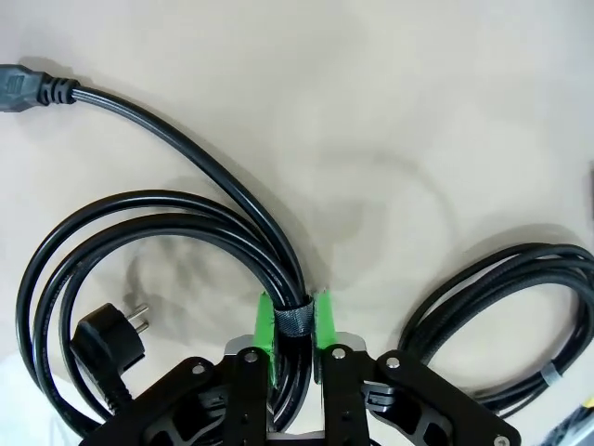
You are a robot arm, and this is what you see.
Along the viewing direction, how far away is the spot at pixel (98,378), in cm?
around 13.4 centimeters
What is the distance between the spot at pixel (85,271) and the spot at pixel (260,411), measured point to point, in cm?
around 11.1 centimeters
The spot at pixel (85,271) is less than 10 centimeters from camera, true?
no
